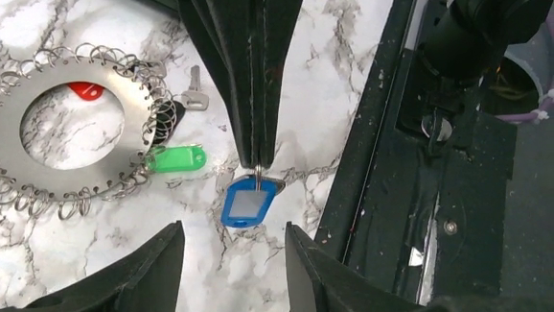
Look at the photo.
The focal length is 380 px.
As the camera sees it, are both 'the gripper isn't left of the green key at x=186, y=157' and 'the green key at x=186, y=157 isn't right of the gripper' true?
Yes
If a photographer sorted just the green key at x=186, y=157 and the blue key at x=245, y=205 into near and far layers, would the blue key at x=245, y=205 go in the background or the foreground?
The foreground
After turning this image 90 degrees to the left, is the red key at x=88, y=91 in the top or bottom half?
Bottom
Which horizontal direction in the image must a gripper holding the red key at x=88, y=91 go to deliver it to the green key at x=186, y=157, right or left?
Right
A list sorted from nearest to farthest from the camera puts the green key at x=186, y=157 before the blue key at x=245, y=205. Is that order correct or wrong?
Wrong
